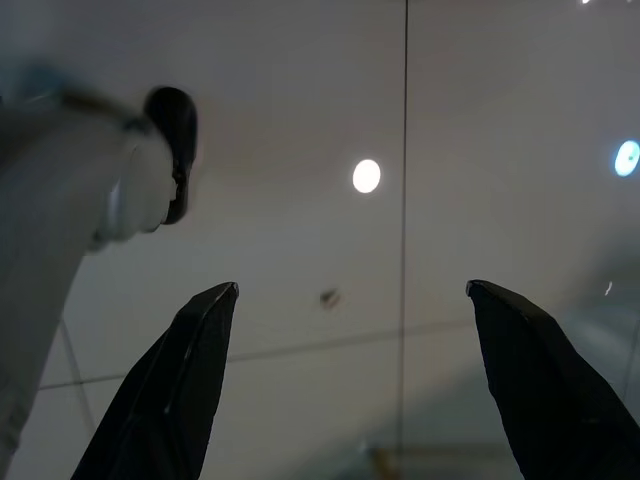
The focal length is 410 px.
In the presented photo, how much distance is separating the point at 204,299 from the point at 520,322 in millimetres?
70

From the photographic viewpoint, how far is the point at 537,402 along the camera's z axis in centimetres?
7.7

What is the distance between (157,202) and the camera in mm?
345

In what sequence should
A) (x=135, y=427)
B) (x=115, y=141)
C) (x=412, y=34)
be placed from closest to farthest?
(x=135, y=427), (x=115, y=141), (x=412, y=34)

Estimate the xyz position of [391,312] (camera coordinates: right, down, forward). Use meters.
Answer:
(0.140, 0.153, 0.778)

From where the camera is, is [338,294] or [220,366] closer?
[220,366]

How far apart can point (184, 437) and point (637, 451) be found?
0.239 ft

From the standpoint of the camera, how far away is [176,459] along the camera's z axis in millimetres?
71

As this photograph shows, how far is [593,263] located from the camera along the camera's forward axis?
35.31 inches

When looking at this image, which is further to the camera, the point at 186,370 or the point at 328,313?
the point at 328,313

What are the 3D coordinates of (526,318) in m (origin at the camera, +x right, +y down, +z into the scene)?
(0.043, 0.018, 0.083)

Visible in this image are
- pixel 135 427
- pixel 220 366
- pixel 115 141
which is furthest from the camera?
pixel 115 141

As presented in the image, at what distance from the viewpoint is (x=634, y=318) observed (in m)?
0.987

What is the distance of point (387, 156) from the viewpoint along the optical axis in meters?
0.674

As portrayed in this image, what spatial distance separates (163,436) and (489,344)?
75mm

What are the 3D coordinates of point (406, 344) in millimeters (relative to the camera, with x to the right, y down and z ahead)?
(177, 225, 814)

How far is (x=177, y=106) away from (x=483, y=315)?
1.688ft

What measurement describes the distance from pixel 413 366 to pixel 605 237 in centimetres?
51.2

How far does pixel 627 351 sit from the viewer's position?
1.027 m

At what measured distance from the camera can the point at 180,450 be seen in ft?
0.234

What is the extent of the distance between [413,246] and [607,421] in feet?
2.266

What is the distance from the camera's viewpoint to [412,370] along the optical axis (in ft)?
2.762

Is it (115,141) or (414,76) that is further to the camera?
(414,76)
